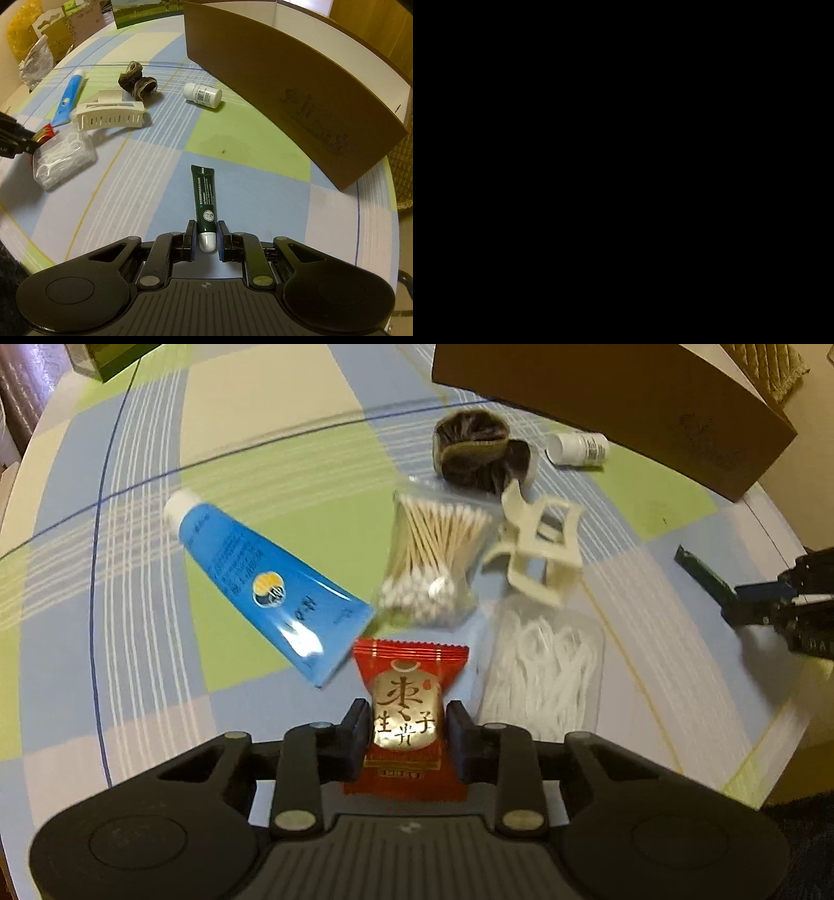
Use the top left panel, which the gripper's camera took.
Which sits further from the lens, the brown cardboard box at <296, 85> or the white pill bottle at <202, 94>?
the white pill bottle

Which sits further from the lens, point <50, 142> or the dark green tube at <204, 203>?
point <50, 142>

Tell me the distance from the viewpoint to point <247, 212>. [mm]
175 millimetres

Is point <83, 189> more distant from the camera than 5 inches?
yes

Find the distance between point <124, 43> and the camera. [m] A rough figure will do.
0.37 metres

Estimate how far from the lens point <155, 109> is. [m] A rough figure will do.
0.24 metres

